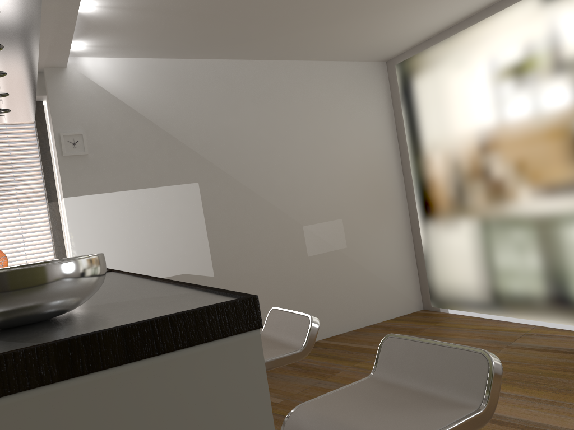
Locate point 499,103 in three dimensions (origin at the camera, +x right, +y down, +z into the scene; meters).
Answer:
(1.82, -0.96, 4.25)

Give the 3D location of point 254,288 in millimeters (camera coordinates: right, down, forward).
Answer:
(-300, 669, 4546)

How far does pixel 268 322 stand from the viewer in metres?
2.23

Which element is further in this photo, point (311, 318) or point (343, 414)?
point (311, 318)

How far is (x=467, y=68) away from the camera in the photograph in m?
4.50

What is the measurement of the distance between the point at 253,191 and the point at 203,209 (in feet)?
1.65

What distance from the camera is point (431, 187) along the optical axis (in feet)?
16.7

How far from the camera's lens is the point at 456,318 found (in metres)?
4.86

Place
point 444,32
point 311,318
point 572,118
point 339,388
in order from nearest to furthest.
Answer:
point 339,388, point 311,318, point 572,118, point 444,32

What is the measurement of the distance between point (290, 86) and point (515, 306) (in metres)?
2.91

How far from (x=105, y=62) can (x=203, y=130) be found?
0.96 metres

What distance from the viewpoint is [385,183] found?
5334 mm

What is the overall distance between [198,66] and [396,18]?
1757mm

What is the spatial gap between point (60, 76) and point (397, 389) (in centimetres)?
365

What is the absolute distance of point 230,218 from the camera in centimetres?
449

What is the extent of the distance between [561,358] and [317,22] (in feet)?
10.1

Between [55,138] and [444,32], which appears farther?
[444,32]

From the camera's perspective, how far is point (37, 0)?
4.77 ft

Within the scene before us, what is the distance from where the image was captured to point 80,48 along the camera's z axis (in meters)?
3.82

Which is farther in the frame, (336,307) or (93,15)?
(336,307)

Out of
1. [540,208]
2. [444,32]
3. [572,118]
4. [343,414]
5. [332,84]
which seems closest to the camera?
[343,414]

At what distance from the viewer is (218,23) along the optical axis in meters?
3.73

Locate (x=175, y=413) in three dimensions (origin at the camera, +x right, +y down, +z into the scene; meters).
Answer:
(-0.17, 0.29, 0.74)
